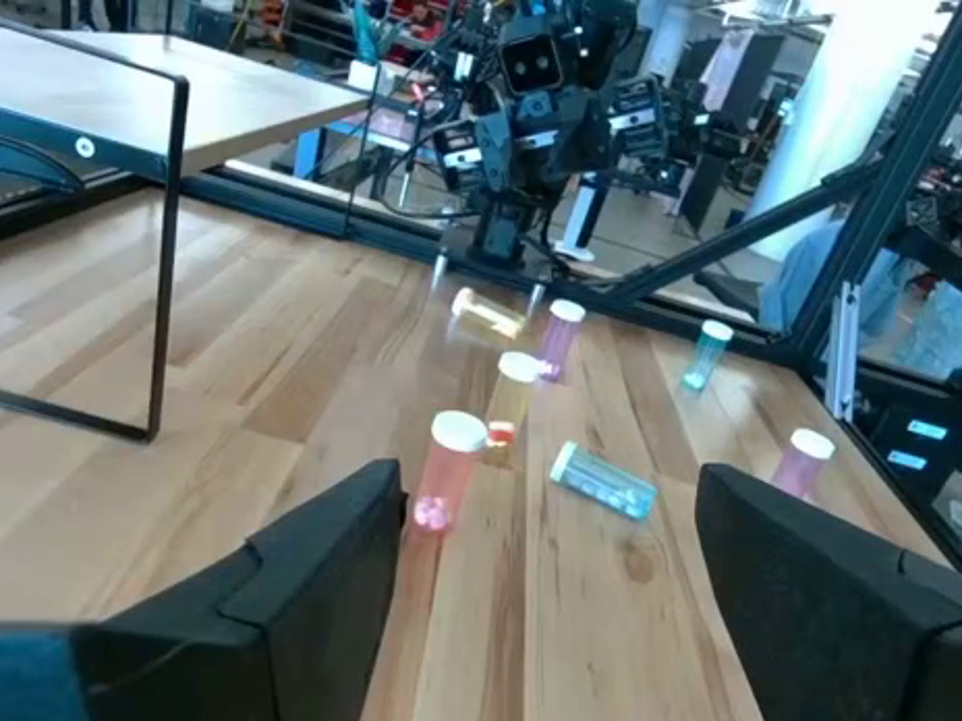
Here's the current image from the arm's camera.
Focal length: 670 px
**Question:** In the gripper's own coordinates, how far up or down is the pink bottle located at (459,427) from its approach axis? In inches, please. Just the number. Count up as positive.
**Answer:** -3.1

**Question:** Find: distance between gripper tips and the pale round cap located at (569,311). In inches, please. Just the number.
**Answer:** 16.9

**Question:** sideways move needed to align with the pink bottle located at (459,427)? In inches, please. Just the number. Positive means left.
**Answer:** +1.2

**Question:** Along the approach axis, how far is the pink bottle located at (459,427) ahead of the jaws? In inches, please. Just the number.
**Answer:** 8.0

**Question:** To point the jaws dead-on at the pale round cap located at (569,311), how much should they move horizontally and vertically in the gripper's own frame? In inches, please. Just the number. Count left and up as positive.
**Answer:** -1.6, -3.0

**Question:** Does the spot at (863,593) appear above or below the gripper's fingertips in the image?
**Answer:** below

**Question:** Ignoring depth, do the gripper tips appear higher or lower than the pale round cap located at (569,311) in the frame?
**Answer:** lower

